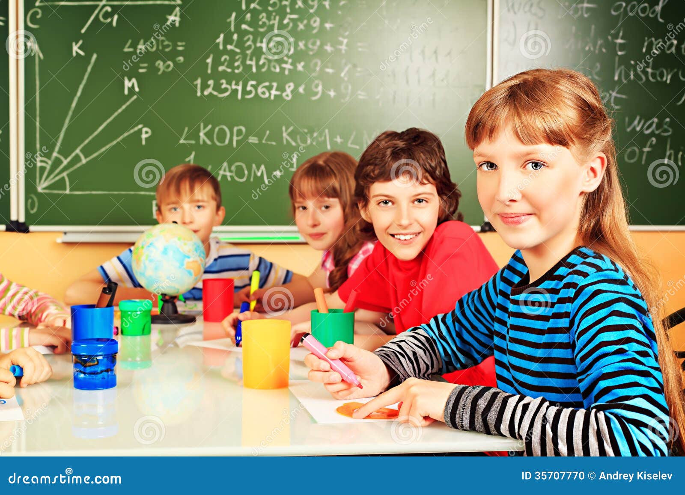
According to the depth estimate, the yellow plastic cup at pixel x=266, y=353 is 143 centimetres from the camera.
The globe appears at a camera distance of 214 centimetres.
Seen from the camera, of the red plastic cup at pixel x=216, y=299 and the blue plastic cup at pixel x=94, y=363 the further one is the red plastic cup.
